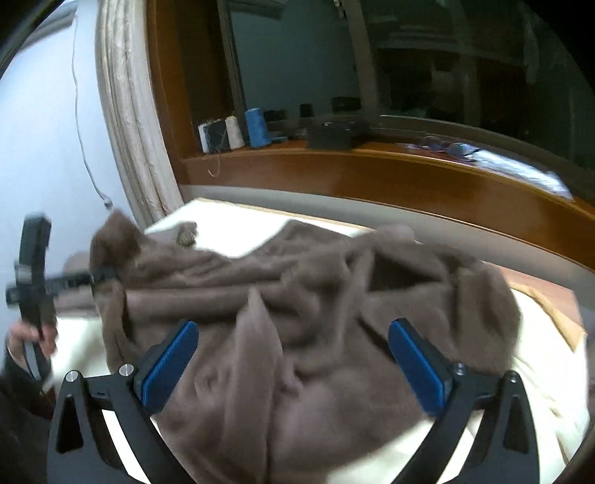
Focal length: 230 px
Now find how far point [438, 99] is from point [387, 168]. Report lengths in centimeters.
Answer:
roughly 21.5 cm
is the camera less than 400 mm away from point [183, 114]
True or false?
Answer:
false
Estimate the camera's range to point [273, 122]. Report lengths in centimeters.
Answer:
roughly 63.7 cm
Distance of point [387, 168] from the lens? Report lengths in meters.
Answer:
roughly 0.405 m
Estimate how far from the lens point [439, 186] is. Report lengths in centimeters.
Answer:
roughly 35.5 cm
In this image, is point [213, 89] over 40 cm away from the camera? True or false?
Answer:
true
